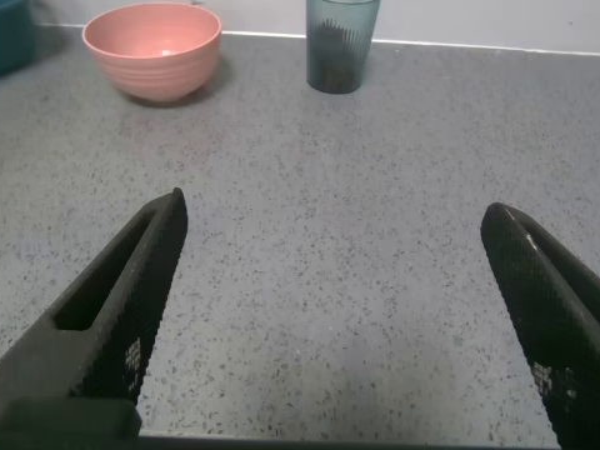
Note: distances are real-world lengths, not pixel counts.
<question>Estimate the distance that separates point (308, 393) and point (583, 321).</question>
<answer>~0.204 m.</answer>
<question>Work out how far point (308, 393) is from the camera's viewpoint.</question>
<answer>~0.256 m.</answer>
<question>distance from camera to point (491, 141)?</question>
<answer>~0.452 m.</answer>
